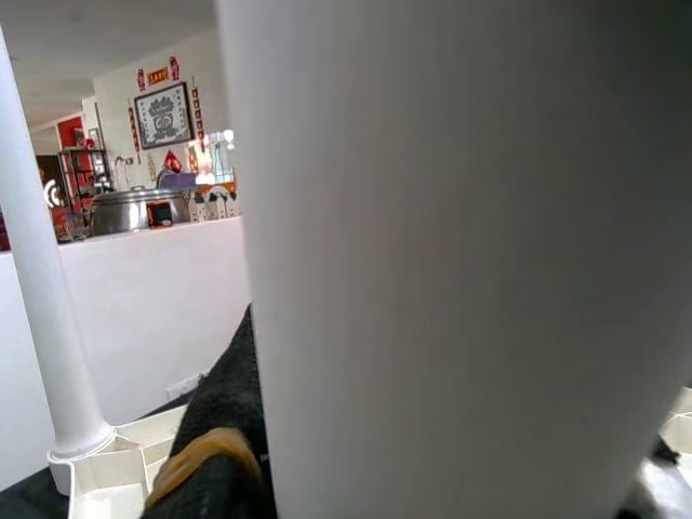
Please give distance of the spot at pixel (633,149) from the spot at pixel (47,328). (Unit: mm)
It's about 460 mm.

Tell me how far into the scene the spot at pixel (640,427) sits, measured from the camera. (Unit: mm)
Depth: 58 mm.

Tell me how far into the scene the spot at pixel (640,500) sits, measured from the camera. (Unit: mm)
It's about 64 mm away.

Let me know the depth of the spot at pixel (60,399). (Unit: mm)
Estimated at 401 mm.

Which object lies further away from the lens, the spot at pixel (633,149) or the spot at pixel (47,328)?
The more distant is the spot at pixel (47,328).

Need depth of the spot at pixel (348,217) from the camera. (Unit: mm)
Close to 48 mm.

dist the spot at pixel (348,217) to the spot at pixel (640,427)? (Unit: mm)
49 mm

What is the distance between the camera and the spot at pixel (638,108)? (Unit: mm)
Around 42 mm.

